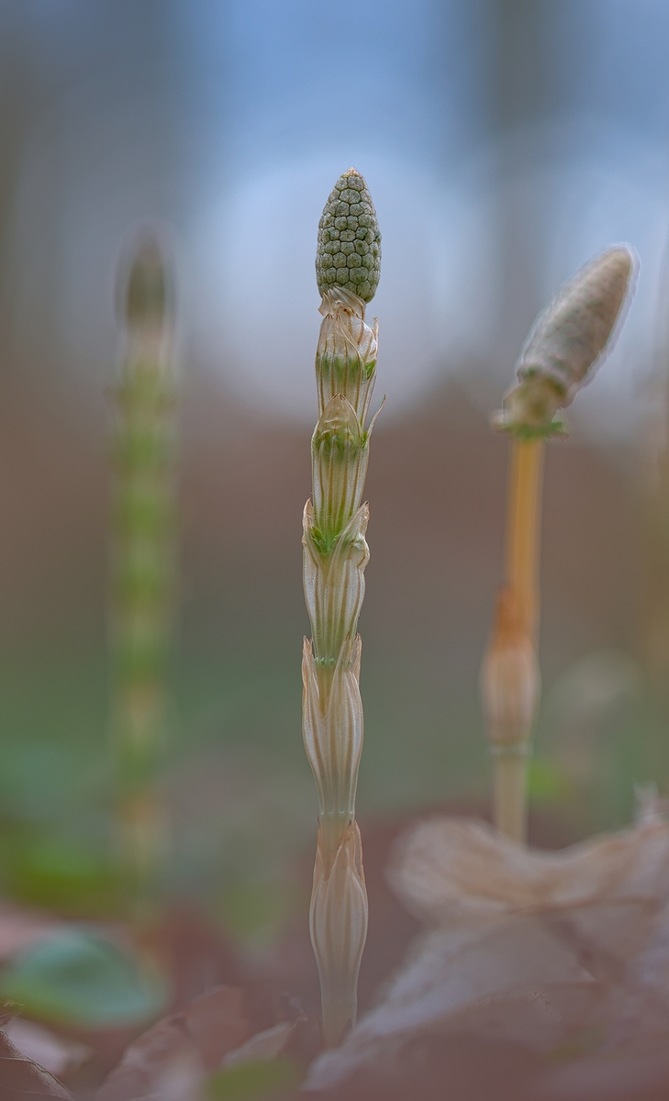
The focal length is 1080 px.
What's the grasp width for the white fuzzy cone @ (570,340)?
1.0 centimetres.
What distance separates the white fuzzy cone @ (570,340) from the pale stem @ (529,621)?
4.1 centimetres.
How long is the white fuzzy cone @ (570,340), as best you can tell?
2.7 centimetres.
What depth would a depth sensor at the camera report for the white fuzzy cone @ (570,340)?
13.6 centimetres.
